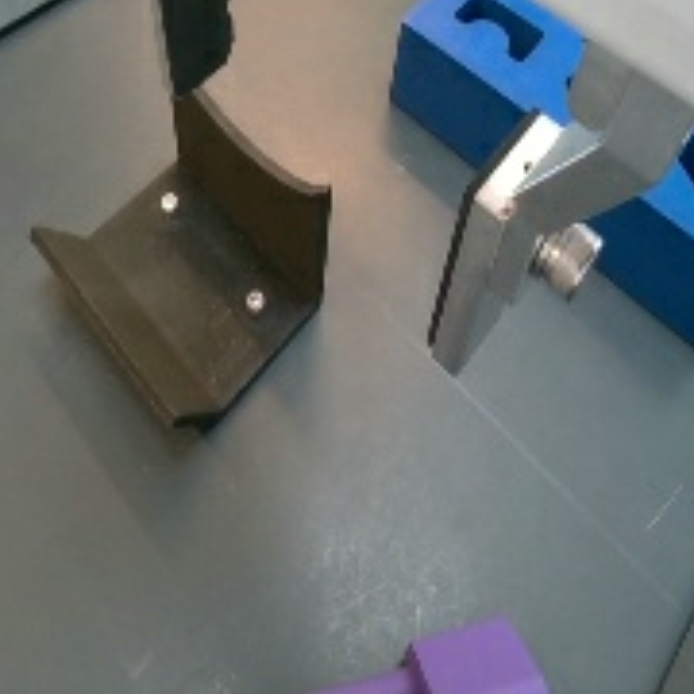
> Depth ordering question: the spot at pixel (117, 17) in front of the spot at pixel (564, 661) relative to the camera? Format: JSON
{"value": false}
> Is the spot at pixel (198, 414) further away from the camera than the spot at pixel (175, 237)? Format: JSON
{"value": false}
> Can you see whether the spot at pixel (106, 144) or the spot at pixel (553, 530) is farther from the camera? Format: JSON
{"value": "spot at pixel (106, 144)"}
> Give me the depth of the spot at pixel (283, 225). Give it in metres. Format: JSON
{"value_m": 0.319}
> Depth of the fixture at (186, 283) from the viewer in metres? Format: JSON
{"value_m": 0.333}
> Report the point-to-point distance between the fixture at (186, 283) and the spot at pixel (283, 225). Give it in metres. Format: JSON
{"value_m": 0.062}
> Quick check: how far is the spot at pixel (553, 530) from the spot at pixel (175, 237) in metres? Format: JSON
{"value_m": 0.234}
